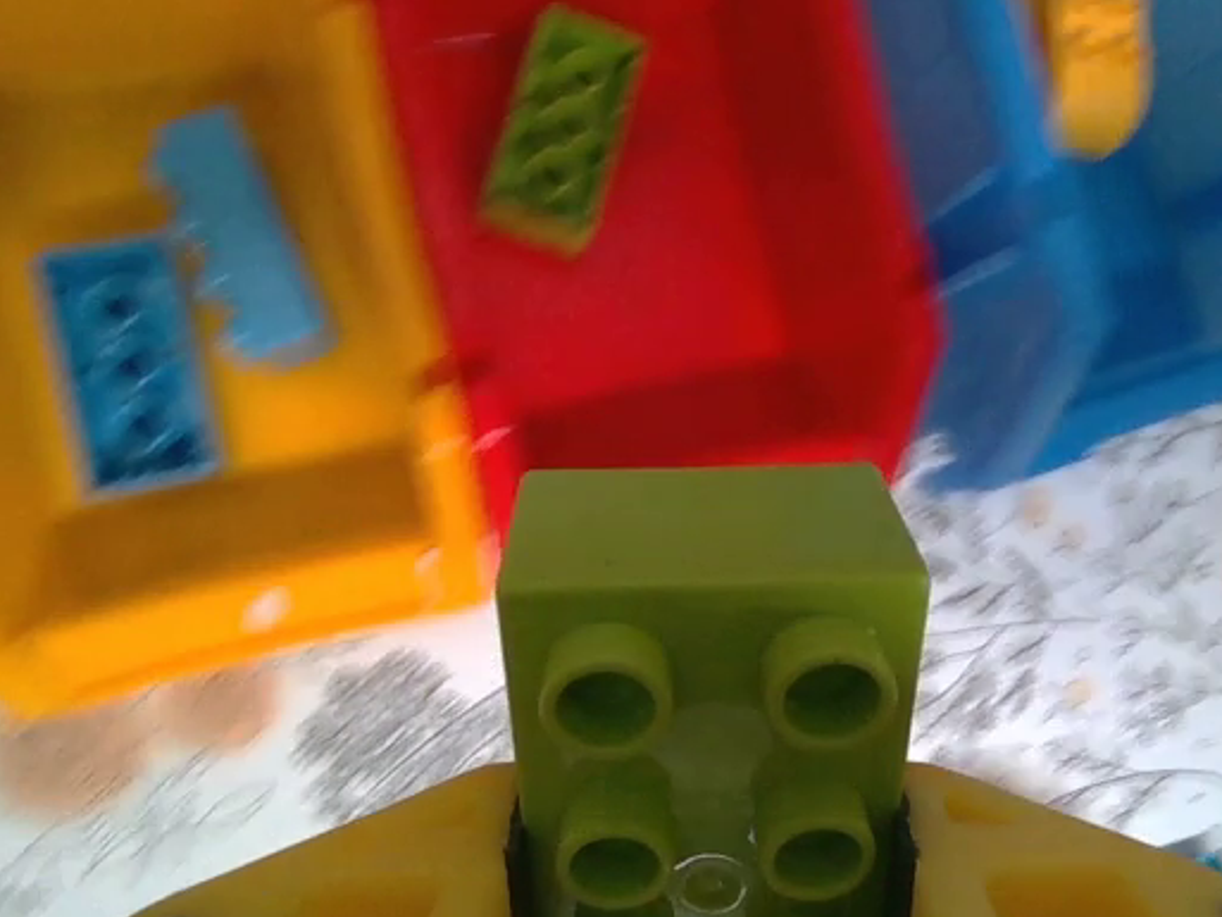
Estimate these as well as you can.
<question>Scanning sideways across the image, starting from which edge, right or left, would the yellow-orange bin at pixel (x=86, y=20) turn up later?</question>
<answer>right</answer>
<question>A hand reaching in from which edge of the photo is more likely to knock the yellow-orange bin at pixel (x=86, y=20), left or right?</question>
<answer>left</answer>
